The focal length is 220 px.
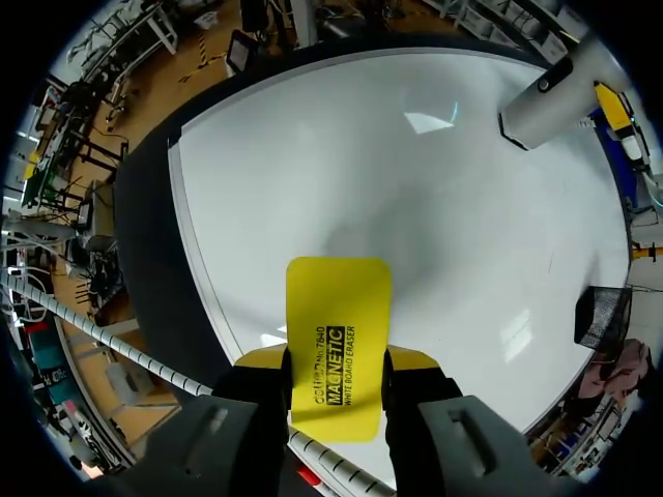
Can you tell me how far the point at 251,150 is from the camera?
17.1 centimetres

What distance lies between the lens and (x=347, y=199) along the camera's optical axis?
0.549 ft

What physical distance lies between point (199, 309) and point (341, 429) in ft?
0.517

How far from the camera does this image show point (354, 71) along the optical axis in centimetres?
17.3

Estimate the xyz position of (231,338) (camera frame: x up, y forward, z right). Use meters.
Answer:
(-0.073, 0.164, -0.092)

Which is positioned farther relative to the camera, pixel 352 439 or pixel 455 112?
pixel 455 112

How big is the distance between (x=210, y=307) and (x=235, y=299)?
28mm

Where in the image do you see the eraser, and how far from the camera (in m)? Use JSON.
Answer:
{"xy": [339, 352], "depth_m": 0.088}

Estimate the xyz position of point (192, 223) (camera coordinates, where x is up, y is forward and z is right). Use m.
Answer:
(0.028, 0.169, -0.134)

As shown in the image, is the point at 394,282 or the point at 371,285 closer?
the point at 371,285

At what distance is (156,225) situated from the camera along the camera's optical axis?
172 mm

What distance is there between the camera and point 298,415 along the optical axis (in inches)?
3.38

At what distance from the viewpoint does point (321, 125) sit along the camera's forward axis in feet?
0.559

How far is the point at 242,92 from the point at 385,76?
0.513ft

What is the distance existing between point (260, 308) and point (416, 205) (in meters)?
0.151

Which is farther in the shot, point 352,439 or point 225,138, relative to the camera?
point 225,138

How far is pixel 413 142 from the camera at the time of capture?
168 mm

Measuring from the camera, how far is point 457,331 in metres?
0.161
